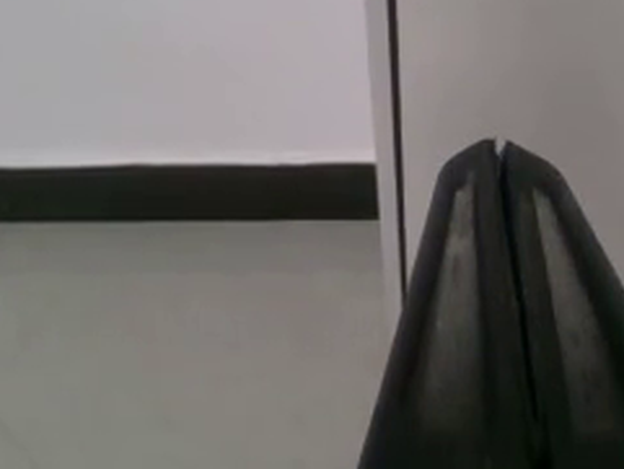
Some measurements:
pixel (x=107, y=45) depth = 63.7 centimetres
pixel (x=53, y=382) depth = 68.6 centimetres
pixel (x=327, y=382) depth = 65.4 centimetres
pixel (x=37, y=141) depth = 71.3 centimetres
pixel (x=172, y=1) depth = 60.4 centimetres
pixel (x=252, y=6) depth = 60.0 centimetres
